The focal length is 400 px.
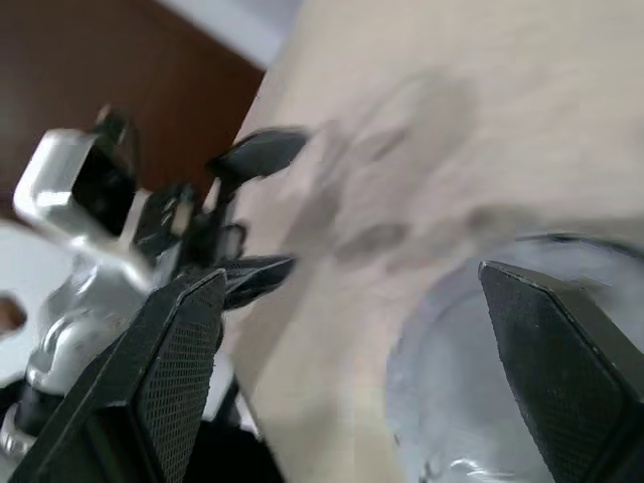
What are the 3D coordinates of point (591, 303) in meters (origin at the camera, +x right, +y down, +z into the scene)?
(0.050, 0.011, 0.072)

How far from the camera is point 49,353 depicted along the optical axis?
0.240 meters

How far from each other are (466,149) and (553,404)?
187mm

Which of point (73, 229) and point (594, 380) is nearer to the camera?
point (594, 380)

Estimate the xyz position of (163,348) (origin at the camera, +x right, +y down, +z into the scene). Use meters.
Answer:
(-0.026, 0.017, 0.065)

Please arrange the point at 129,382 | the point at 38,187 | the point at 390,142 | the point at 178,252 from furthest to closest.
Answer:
the point at 390,142, the point at 178,252, the point at 38,187, the point at 129,382

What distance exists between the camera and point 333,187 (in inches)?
13.56

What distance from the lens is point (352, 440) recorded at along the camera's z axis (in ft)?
0.725

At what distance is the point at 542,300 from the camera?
0.076 m

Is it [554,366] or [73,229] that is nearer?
[554,366]

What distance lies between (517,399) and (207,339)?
70 mm

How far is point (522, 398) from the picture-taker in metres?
0.084

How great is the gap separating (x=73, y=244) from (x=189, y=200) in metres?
0.068

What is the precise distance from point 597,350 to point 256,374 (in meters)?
0.311

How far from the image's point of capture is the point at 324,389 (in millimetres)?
261

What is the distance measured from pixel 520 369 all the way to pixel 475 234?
0.131 m

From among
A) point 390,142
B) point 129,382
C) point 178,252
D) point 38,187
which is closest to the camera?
point 129,382

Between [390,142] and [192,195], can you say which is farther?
[390,142]

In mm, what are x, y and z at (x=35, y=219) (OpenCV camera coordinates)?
(-114, -9, 159)

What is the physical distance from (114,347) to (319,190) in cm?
30.7

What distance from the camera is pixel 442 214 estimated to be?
0.231 meters

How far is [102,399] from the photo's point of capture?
57 millimetres

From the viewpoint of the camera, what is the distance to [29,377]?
255mm
